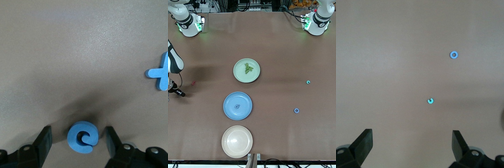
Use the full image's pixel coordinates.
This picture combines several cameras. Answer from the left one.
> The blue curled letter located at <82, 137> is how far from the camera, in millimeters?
146 millimeters
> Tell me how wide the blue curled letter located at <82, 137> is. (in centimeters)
3.1 centimeters
